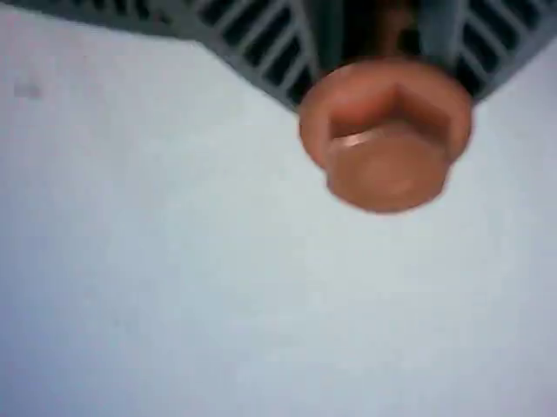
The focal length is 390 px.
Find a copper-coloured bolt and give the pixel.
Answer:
(385,139)

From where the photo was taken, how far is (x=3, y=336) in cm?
21.0

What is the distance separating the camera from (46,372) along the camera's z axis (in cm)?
20.5
